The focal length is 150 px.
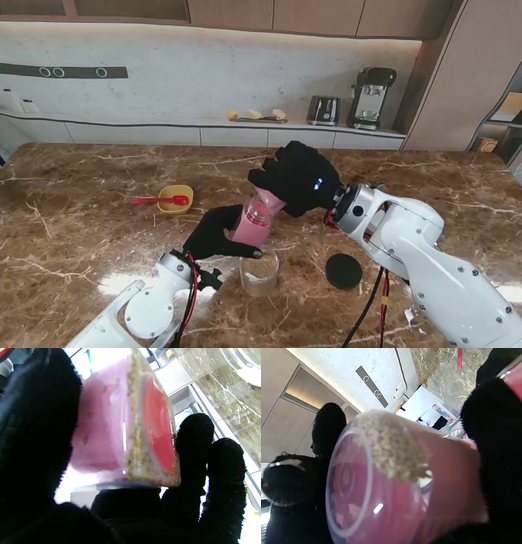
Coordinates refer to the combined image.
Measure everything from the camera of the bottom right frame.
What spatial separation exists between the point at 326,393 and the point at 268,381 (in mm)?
277

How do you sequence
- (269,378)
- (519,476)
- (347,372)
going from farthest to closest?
(347,372) → (269,378) → (519,476)

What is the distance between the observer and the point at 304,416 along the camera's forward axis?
779 millimetres

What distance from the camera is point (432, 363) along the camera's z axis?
32.33 inches

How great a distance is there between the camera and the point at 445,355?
0.666 metres

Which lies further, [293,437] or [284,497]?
[293,437]

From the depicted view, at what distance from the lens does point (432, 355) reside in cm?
76.0

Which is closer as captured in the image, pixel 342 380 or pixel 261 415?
pixel 261 415

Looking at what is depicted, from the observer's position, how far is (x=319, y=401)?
2.537 feet

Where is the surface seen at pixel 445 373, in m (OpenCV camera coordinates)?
(0.268, -0.365, 0.813)

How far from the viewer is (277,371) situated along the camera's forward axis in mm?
538

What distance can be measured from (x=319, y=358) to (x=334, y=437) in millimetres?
716

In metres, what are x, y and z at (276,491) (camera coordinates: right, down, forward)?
(-0.046, 0.018, 0.055)

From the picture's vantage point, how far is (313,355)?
0.603m

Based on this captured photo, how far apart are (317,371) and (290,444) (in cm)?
46.3

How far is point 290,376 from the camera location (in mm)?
590

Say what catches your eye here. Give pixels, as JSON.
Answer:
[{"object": "cup", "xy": [389, 502]}]

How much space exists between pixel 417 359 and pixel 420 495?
41.03 inches
